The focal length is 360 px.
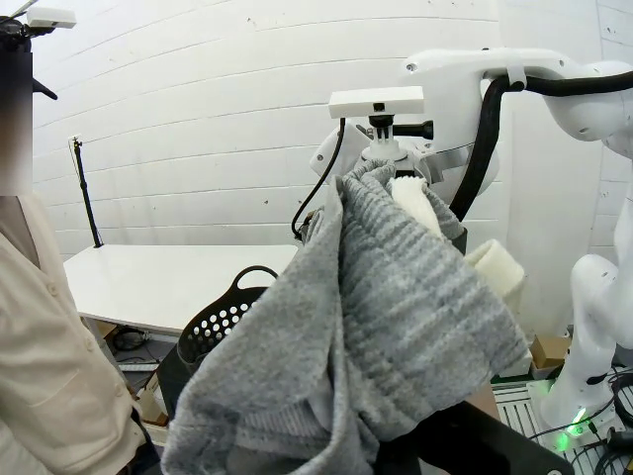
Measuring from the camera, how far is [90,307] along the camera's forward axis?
3.487 ft

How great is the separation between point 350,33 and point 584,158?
1.310m

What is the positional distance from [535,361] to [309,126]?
1.594 meters

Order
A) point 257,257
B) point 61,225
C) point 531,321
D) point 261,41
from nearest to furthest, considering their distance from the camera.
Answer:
point 257,257 → point 261,41 → point 531,321 → point 61,225

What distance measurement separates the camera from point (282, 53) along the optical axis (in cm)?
154.4

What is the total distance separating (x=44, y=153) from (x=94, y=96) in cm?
61.0

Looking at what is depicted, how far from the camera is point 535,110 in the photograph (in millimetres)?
1379

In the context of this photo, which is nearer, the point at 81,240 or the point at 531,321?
the point at 531,321

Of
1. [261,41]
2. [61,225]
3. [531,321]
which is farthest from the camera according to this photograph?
[61,225]

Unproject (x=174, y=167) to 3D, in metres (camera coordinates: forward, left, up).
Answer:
(1.783, 0.749, 0.398)

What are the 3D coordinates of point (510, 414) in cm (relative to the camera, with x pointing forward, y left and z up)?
(71.5, -48.0, -42.1)

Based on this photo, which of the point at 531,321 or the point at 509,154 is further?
the point at 531,321

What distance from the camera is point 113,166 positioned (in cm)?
182.5

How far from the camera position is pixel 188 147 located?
173.8cm

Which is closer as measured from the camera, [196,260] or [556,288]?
[196,260]

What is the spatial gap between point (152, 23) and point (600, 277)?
6.964ft

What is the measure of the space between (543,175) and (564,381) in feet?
3.929

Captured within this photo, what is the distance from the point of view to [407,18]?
1405mm

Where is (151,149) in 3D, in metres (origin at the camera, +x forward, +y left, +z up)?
(1.764, 0.887, 0.503)

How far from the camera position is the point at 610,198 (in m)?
1.448

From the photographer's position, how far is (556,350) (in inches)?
55.72

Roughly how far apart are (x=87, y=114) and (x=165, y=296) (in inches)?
55.38

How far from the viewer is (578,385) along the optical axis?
58.2 cm
